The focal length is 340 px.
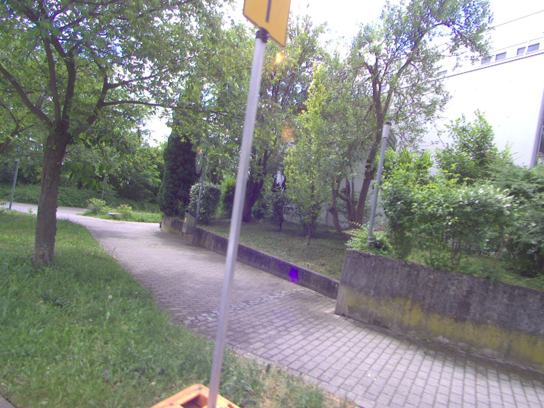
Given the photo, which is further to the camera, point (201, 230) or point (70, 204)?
point (70, 204)

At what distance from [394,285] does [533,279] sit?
199cm

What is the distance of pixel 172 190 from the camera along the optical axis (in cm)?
1503

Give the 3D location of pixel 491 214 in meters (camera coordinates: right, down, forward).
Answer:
(2.88, 0.13, 4.38)

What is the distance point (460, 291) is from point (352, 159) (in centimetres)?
435

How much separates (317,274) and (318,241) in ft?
12.8

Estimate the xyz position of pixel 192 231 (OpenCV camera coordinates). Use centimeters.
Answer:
(-279, 93, 1185)

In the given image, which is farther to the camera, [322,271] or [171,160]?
[171,160]

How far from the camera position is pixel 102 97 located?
5752 mm

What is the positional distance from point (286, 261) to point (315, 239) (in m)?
3.49

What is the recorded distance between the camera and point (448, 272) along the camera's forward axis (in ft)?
14.7

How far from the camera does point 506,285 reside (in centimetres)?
413

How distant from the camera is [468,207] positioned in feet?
14.6

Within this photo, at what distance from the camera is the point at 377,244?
5244 mm

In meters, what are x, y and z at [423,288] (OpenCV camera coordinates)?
(2.10, 1.13, 4.59)

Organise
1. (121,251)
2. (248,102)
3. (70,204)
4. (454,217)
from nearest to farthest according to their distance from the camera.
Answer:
1. (248,102)
2. (454,217)
3. (121,251)
4. (70,204)

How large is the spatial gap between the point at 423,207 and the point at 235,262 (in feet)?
18.2

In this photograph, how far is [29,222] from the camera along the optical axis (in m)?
12.1

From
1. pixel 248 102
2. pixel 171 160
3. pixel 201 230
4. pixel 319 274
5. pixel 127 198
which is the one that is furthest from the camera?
pixel 127 198

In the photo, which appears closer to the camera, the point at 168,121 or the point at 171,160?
the point at 168,121

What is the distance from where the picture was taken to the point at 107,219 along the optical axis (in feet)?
60.3

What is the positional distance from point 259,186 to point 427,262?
9983 millimetres

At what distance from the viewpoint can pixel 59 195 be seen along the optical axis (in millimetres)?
5465
